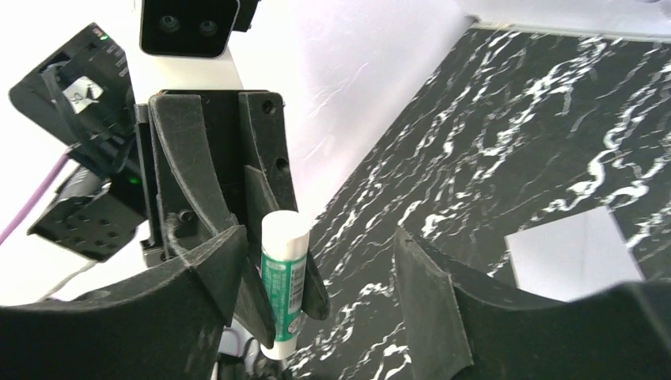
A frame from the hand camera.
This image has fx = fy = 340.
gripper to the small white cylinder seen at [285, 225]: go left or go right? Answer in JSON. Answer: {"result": "left"}
